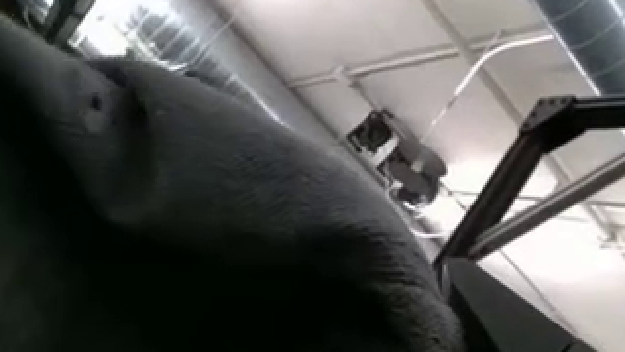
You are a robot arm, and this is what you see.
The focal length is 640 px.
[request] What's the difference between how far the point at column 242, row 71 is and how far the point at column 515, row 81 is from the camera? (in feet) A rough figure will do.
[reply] 5
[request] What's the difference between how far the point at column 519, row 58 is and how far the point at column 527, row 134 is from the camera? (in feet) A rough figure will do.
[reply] 7
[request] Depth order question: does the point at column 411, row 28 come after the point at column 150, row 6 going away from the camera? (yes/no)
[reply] no
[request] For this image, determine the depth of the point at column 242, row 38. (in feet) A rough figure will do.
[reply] 16
